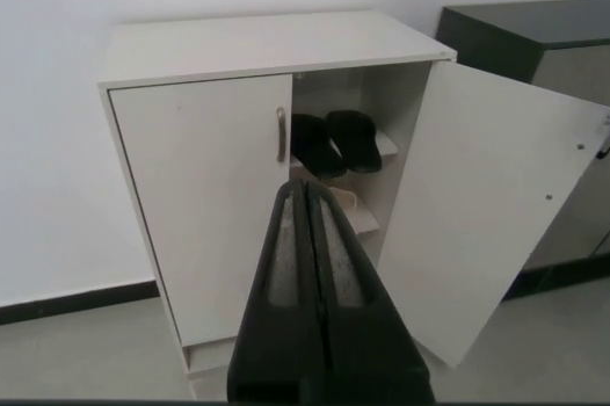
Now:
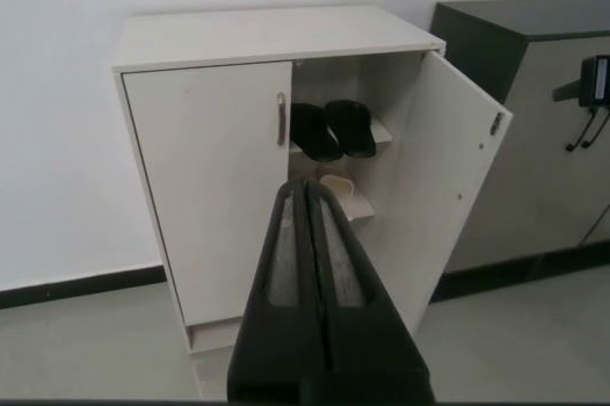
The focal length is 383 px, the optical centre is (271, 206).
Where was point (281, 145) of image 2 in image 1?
[281, 162]
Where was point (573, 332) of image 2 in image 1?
[585, 347]
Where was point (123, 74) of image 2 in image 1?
[110, 91]
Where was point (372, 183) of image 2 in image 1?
[377, 197]
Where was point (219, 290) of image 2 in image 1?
[217, 310]
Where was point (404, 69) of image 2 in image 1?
[410, 78]
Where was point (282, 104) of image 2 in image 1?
[282, 119]
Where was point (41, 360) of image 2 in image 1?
[32, 381]
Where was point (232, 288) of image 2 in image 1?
[230, 307]
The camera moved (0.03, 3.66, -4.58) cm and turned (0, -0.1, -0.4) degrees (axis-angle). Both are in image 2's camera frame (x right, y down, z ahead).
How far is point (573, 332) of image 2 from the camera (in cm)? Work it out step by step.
Match in image 1: (585, 347)
Lens distortion: small
Corrected for the turn = (585, 347) rotated by (0, 0.1, 0.4) degrees = (585, 349)
Parallax in y = 349 - 332 = 17 px
Pixels from centre = 349 - 206 = 143 px
Depth = (focal length · move down - pixels from centre · move ahead) / parallax = (383 · 3.66 - 143 · (-4.58)) / 17 = (1401.78 - (-654.94)) / 17 = 2056.72 / 17 = 121.0 cm
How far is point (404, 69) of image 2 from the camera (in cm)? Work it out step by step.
Match in image 1: (410, 78)
Lens distortion: small
Corrected for the turn = (410, 78) rotated by (0, 0.1, 0.4) degrees = (412, 79)
Parallax in y = 79 - 69 = 10 px
Pixels from centre = 79 - 206 = -127 px
Depth = (focal length · move down - pixels from centre · move ahead) / parallax = (383 · 3.66 - (-127) · (-4.58)) / 10 = (1401.78 - 581.66) / 10 = 820.12 / 10 = 82.0 cm
